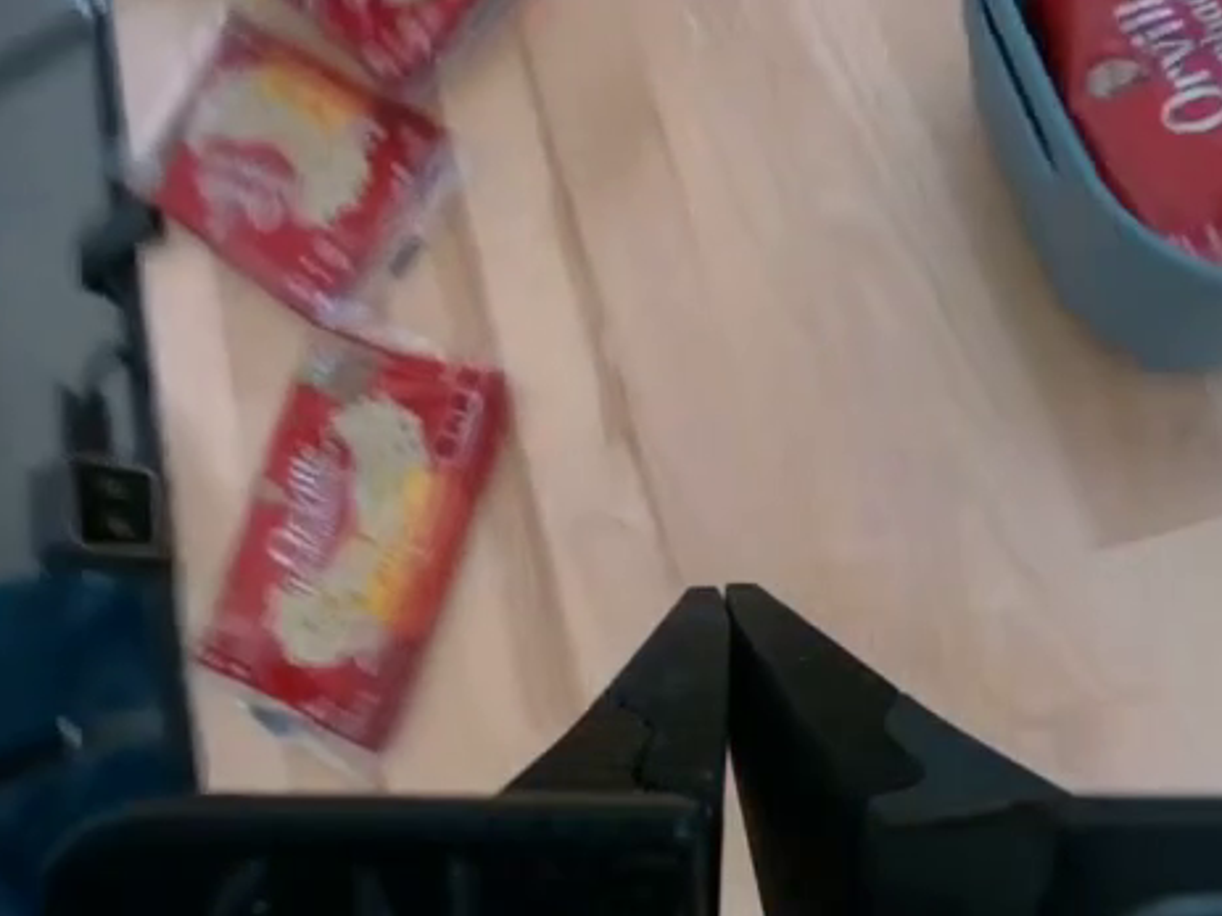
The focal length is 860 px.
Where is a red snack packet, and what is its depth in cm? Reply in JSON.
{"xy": [394, 423], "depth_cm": 35.6}
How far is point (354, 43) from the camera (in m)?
0.40
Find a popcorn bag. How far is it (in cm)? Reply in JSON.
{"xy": [299, 167], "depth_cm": 40.1}
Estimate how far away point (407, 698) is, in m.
0.35
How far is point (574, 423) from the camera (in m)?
0.34
